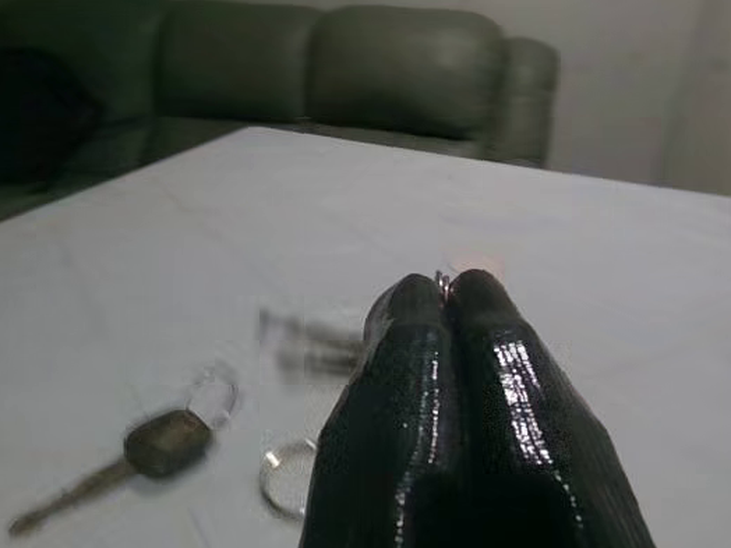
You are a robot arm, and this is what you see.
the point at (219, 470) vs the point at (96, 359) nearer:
the point at (219, 470)
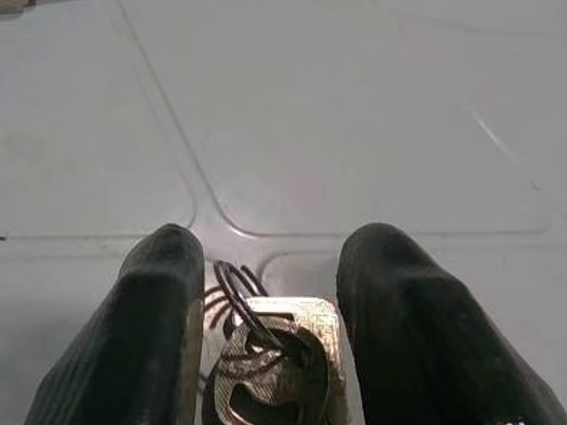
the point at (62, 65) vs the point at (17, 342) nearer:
the point at (17, 342)
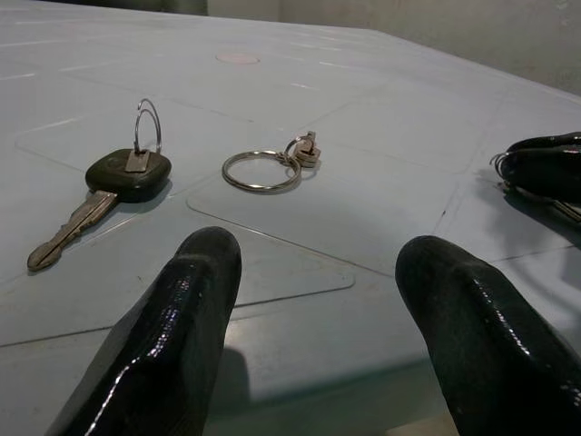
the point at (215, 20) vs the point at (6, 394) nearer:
the point at (6, 394)
